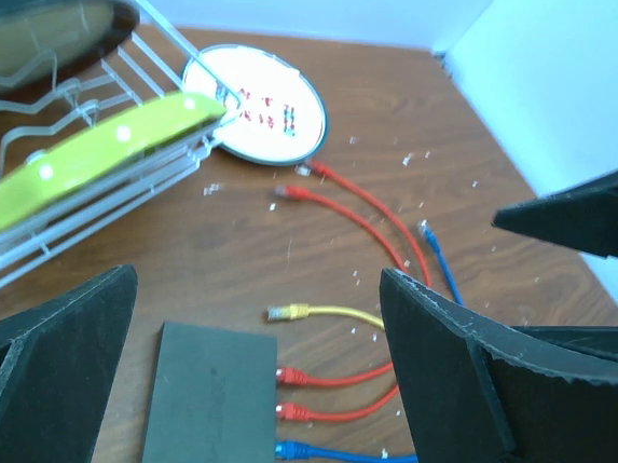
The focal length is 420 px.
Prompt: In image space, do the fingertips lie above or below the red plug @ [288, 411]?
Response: above

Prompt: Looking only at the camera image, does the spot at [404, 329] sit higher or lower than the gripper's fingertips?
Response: lower

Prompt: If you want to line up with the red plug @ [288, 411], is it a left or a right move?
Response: right

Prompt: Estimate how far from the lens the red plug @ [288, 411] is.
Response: 349 mm

